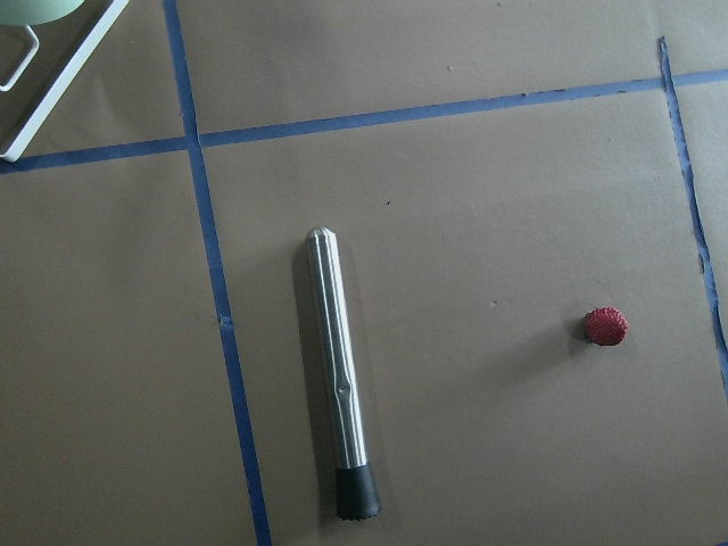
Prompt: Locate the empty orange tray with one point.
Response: I don't see an empty orange tray.

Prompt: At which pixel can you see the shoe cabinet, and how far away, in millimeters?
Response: I don't see the shoe cabinet anywhere in the frame.

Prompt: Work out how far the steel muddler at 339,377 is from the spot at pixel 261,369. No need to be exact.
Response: 58 mm

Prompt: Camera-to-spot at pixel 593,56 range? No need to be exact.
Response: 447 mm

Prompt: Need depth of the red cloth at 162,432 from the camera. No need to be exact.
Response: I can't see the red cloth here.

